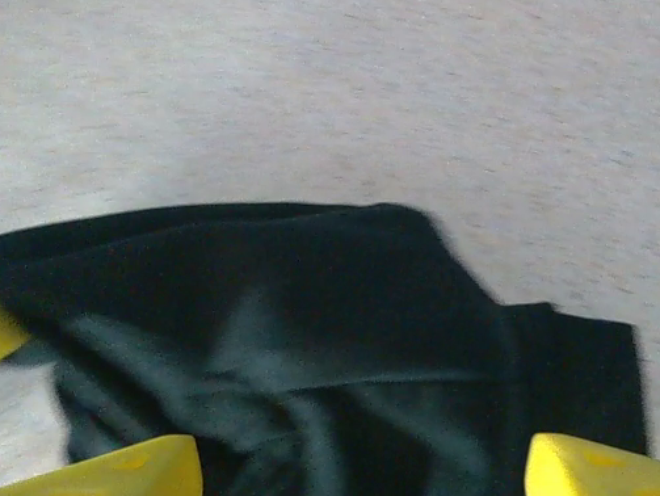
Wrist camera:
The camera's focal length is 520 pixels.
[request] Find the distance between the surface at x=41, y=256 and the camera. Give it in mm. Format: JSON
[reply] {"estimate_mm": 140}
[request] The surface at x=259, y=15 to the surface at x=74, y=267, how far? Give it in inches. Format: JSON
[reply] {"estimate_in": 14.5}
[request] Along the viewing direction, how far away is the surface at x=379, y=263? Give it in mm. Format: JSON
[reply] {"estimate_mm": 151}
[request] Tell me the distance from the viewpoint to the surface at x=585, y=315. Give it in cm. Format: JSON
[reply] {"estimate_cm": 29.4}
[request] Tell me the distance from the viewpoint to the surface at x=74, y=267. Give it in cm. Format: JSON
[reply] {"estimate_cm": 13.7}
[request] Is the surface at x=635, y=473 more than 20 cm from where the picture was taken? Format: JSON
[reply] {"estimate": false}
